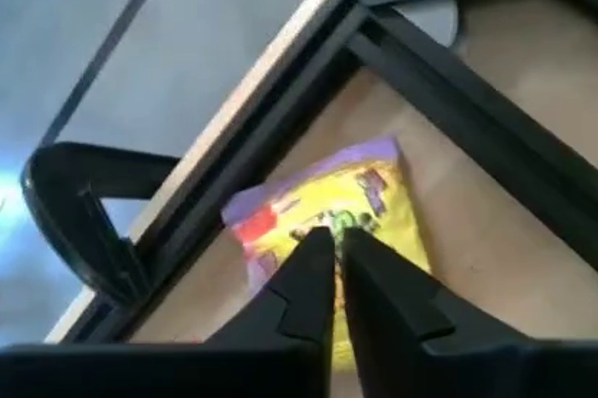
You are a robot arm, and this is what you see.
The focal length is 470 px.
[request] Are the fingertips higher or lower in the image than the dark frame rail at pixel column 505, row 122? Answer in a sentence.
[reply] In the image, the fingertips appear lower than the dark frame rail at pixel column 505, row 122.
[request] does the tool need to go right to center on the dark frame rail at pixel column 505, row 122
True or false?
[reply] True.
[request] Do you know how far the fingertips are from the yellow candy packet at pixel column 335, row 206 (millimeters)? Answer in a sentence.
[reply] The distance separating the yellow candy packet at pixel column 335, row 206 from the fingertips is 71 mm.
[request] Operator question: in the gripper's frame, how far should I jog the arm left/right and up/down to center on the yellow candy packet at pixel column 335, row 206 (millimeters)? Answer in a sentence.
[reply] Aligning the claw with the yellow candy packet at pixel column 335, row 206 in the end effector's frame takes 4 mm right and 22 mm down.
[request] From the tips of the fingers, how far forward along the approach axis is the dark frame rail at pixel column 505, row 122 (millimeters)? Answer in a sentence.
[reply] The dark frame rail at pixel column 505, row 122 lies ahead of the gripper tips, along the gripper axis, by 46 mm.
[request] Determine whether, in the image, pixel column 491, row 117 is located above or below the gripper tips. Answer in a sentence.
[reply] In the image, pixel column 491, row 117 is above the gripper tips.
